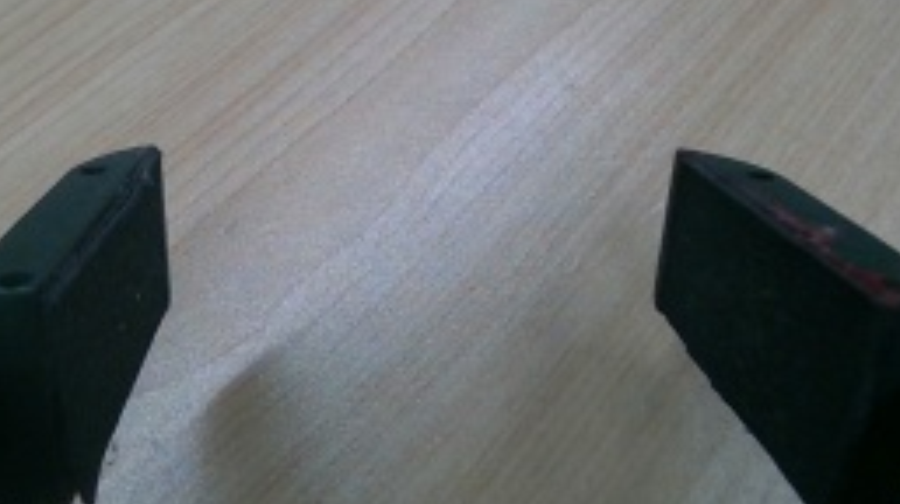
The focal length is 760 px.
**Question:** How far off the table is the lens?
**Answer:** 11.1 cm

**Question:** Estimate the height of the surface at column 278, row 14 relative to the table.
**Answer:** 0.0 cm

